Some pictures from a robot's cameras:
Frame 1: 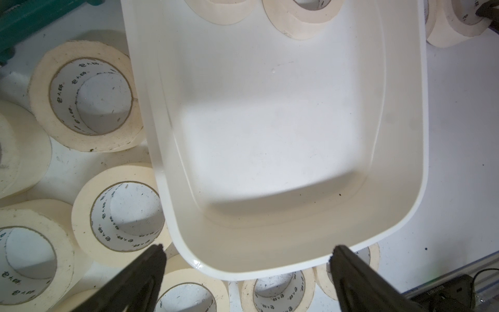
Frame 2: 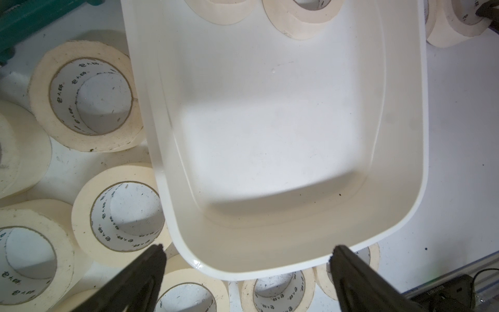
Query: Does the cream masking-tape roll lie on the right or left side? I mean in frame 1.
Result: Left.
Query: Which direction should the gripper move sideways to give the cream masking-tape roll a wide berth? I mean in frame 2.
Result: Right.
